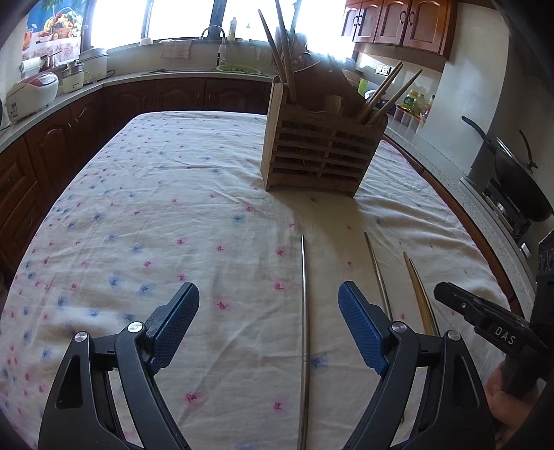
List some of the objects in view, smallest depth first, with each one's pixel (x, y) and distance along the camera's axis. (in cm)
wooden chopstick: [430, 327]; 16.0 cm
wooden chopstick: [386, 307]; 17.4 cm
wooden chopstick: [287, 57]; 17.5 cm
wooden chopstick: [370, 104]; 23.5 cm
wooden utensil holder: [303, 148]; 23.9 cm
chrome faucet: [221, 54]; 115.7 cm

